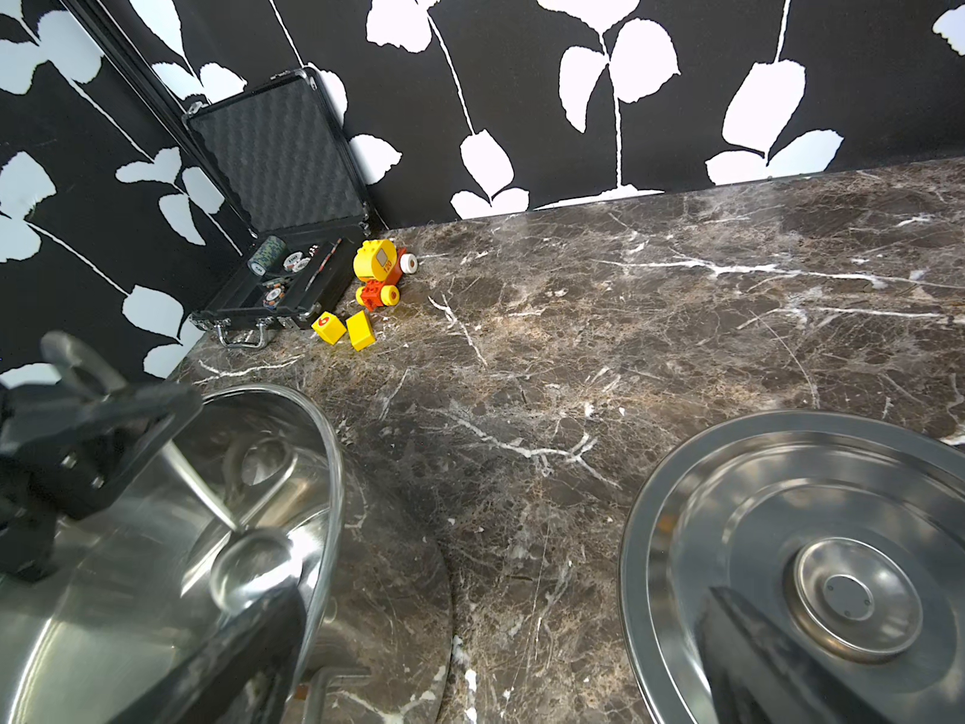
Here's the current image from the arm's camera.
fingertip closer (the round steel lid at pixel [904, 562] or the pot at pixel [63, 647]): the round steel lid
